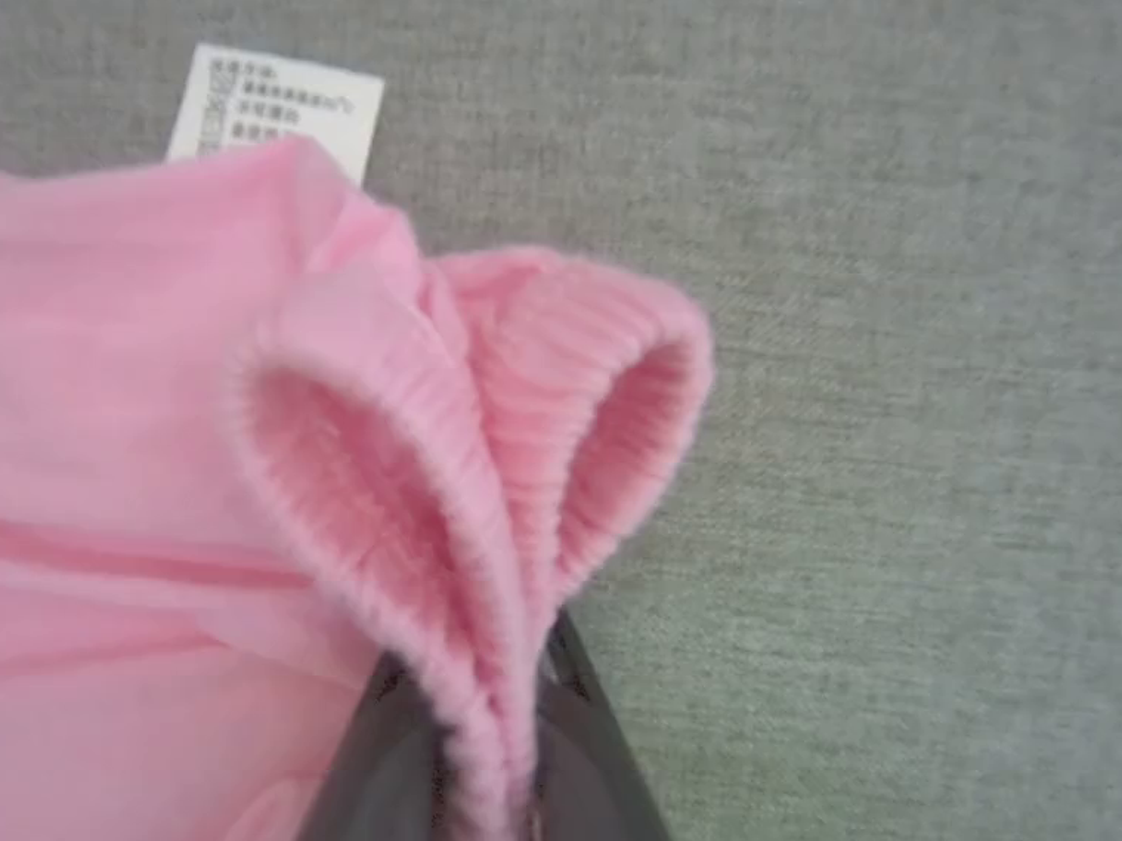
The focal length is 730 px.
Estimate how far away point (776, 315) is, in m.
0.09
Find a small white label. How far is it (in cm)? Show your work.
Location: (260, 95)
Opposite edges: (183, 101), (372, 132)
Apparent size = √((372 - 183)² + (132 - 101)²) = 192 px
True size ≈ 2.6 cm
Distance from the camera = focal length · true size / apparent size = 730 · 2.6 / 192 = 9.9 cm
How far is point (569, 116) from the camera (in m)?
0.09
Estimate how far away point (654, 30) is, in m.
0.09
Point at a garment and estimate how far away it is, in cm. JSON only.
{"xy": [18, 460], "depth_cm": 9.0}
